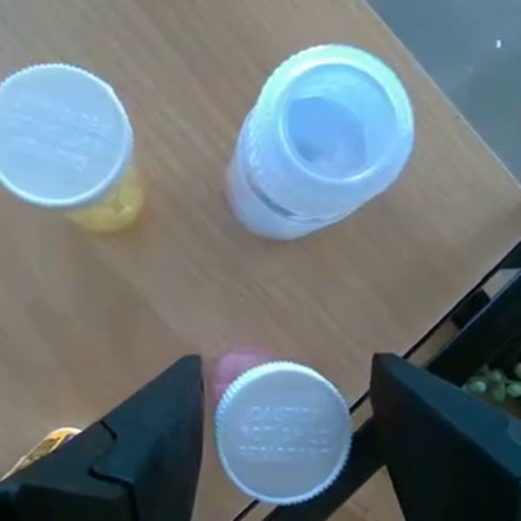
<question>How far off are the gripper fingertips from the yellow-pill vial at (54, 124), in millimetres?</question>
<answer>68 millimeters.</answer>
<question>which direction should the robot hand go, and how much, to face the small white bottle at (323, 150) straight on
Use millimetres.</question>
<answer>4 millimeters right and 46 millimeters up.</answer>
<question>For this image, determine the depth of the small white bottle at (323, 150). Use millimetres.</question>
<answer>99 millimeters.</answer>
